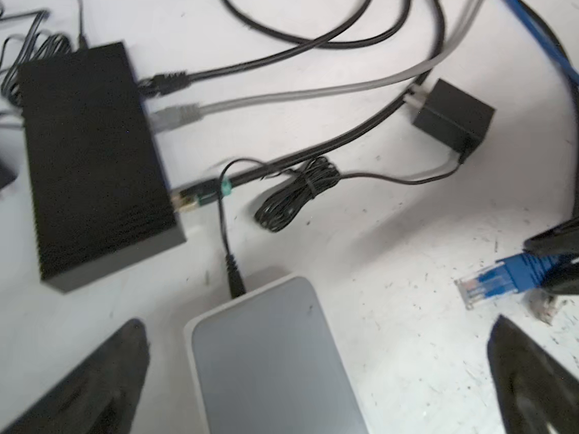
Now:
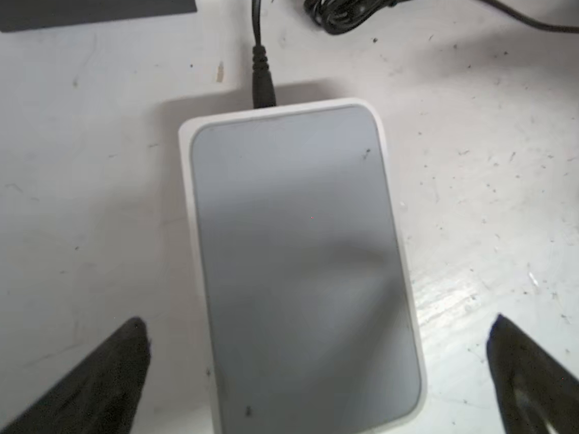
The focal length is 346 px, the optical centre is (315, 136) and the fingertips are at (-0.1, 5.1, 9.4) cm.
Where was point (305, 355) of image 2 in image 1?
out of view
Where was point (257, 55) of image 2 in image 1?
[229, 261]
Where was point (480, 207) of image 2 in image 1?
[413, 324]
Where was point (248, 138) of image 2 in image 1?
[229, 321]
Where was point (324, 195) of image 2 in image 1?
[286, 350]
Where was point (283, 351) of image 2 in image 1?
out of view
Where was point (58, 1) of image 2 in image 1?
[101, 266]
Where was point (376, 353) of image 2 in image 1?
out of view
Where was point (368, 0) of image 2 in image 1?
[294, 202]
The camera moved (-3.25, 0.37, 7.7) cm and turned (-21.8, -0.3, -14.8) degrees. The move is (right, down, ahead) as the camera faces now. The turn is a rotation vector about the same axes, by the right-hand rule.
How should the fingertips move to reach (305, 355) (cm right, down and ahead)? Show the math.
Same point in image 1: out of view, so can't triangulate
Depth ~ 11.0 cm
Right of the camera ~ -0.3 cm
Down from the camera ~ 6.5 cm
Offset = (right, down, depth) - fingertips = (-0.3, 6.5, 11.0) - (-0.1, 5.1, 9.4) = (-0.2, 1.4, 1.6) cm
Would closing now pinch that exact spot? no
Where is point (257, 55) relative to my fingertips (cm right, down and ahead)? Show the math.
Same point in image 1: (229, 261)
Lens distortion: small, but non-square pixels can throw off triangulation
Depth ~ 12.7 cm
Right of the camera ~ -2.1 cm
Down from the camera ~ -2.8 cm
Offset = (right, down, depth) - fingertips = (-2.1, -2.8, 12.7) - (-0.1, 5.1, 9.4) = (-2.0, -7.9, 3.3) cm
Would closing now pinch that exact spot? no
